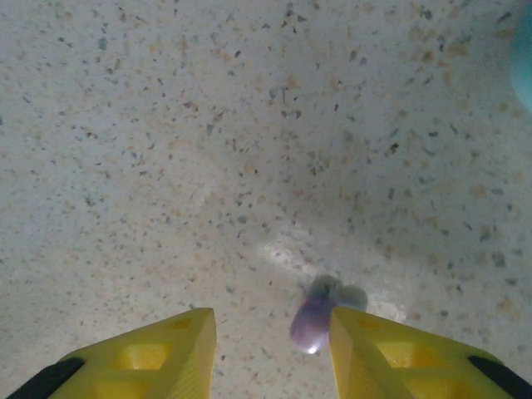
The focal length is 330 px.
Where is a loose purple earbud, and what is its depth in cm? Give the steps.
Position in the image: (312, 322)
Edges: (305, 353), (316, 297)
Span in pixels = √((316 - 305)² + (353 - 297)²) = 57 px
True span ≈ 2.1 cm
Depth = focal length · true span / span in pixels = 330 · 2.1 / 57 = 12.2 cm
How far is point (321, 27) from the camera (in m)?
0.091
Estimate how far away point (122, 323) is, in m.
0.183
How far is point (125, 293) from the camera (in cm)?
17.2
